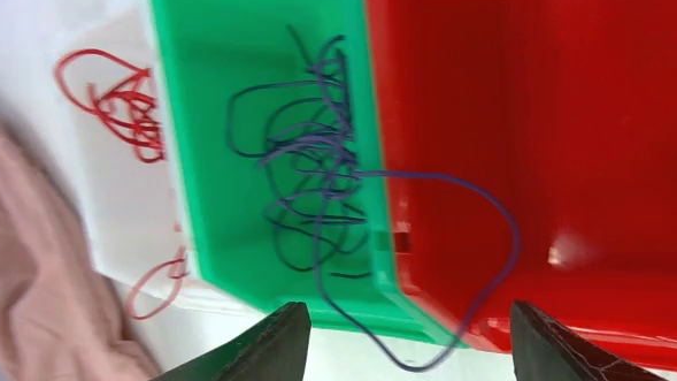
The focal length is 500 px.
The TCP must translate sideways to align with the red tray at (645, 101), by 9cm to the right.
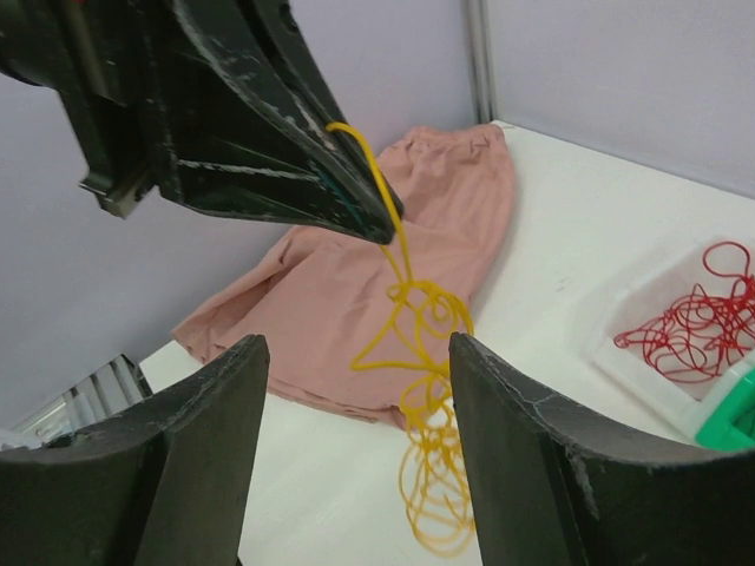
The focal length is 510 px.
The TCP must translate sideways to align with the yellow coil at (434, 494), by 7cm to the right.
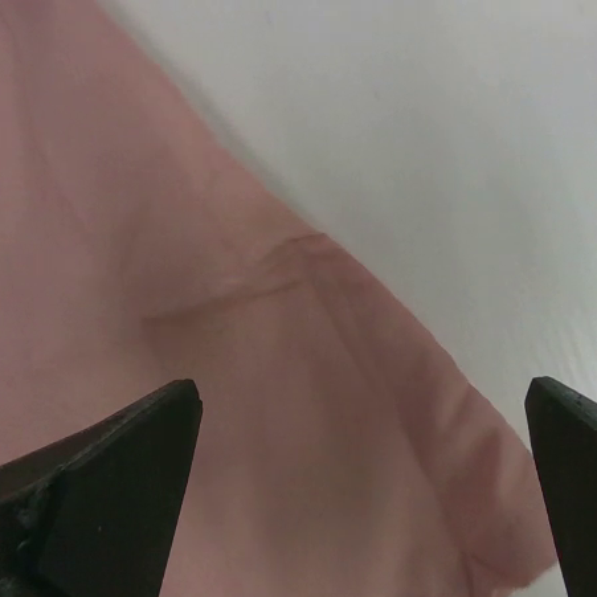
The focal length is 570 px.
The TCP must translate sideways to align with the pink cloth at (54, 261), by 10cm to the left.
